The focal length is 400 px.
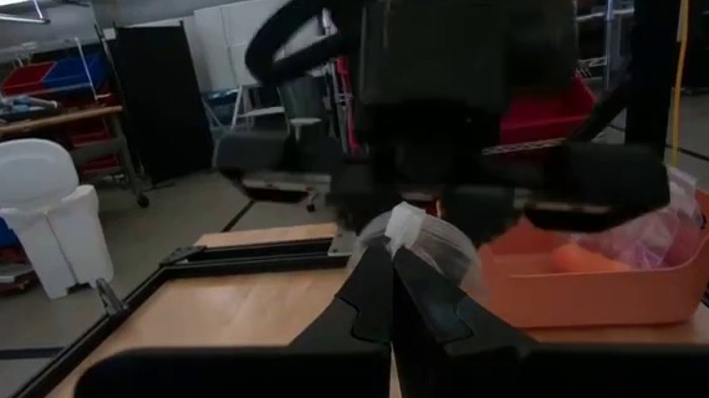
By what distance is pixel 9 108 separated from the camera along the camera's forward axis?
3210 millimetres

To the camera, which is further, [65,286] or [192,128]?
[192,128]

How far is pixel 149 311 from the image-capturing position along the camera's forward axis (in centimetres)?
57.5

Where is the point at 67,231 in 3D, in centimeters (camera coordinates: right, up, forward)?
(-159.7, -18.4, 222.3)

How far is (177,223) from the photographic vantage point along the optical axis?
315.9 centimetres

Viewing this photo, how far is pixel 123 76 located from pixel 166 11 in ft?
4.94

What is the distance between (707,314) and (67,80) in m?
4.98

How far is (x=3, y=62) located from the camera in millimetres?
4470

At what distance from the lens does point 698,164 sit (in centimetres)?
282.7

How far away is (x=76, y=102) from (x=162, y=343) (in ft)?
14.31

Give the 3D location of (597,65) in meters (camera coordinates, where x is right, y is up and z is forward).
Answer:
(1.102, 0.606, 1.804)

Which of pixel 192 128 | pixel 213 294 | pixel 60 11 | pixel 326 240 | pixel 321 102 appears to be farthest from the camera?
pixel 60 11

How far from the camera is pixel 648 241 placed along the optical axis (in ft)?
1.31

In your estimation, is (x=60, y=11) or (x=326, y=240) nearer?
(x=326, y=240)

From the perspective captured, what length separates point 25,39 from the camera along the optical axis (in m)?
4.81

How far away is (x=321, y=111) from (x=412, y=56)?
2.94m

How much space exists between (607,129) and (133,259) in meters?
2.81

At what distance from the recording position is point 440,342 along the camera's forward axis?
0.06 m

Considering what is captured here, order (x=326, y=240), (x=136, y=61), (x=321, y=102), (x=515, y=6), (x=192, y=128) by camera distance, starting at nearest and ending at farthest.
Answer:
1. (x=515, y=6)
2. (x=326, y=240)
3. (x=321, y=102)
4. (x=136, y=61)
5. (x=192, y=128)

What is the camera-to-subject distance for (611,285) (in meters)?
0.39

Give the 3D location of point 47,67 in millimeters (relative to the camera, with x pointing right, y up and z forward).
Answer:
(-3072, 1314, 3978)

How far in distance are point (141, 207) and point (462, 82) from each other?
160.31 inches

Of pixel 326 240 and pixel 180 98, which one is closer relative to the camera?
pixel 326 240
